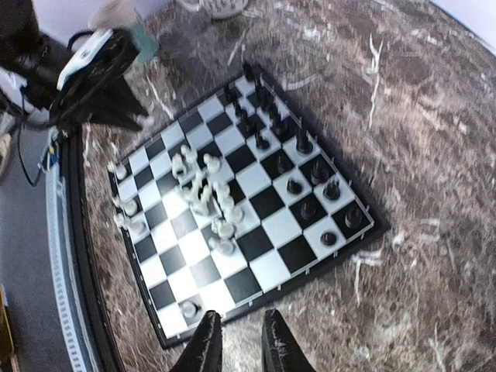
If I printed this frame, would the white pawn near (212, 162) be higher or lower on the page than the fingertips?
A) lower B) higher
B
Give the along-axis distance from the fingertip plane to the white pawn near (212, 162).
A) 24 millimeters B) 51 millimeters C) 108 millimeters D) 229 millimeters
D
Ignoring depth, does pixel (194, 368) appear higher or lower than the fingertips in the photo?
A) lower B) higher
A
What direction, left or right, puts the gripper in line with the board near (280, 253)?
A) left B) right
B
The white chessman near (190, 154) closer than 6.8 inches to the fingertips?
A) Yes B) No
B
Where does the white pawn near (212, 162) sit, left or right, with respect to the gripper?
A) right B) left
B
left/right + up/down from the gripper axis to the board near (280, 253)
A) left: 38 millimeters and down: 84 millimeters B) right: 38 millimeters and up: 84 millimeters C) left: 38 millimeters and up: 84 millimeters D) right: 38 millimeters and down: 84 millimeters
D
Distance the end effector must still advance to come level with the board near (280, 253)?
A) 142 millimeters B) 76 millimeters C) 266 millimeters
A
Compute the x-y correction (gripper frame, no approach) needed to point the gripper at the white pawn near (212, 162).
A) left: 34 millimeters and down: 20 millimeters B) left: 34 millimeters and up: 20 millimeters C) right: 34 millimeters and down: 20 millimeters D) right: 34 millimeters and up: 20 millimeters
A
